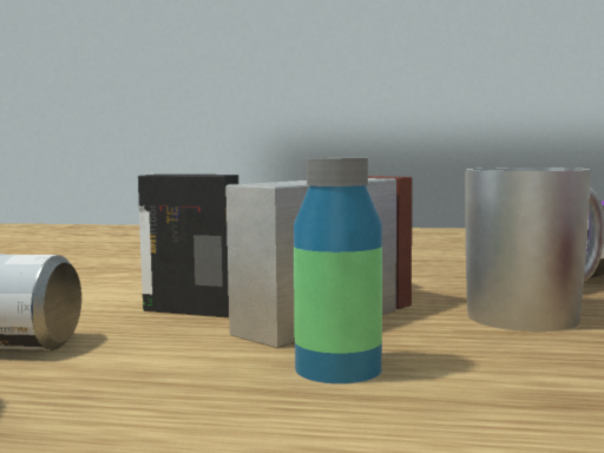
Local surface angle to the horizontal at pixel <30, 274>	43 degrees
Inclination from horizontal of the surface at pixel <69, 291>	90 degrees
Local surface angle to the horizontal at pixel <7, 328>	70 degrees
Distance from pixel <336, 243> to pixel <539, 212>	14.9 cm
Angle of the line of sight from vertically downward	83 degrees
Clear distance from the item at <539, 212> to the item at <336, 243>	10.0 cm
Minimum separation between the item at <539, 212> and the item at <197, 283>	15.0 cm
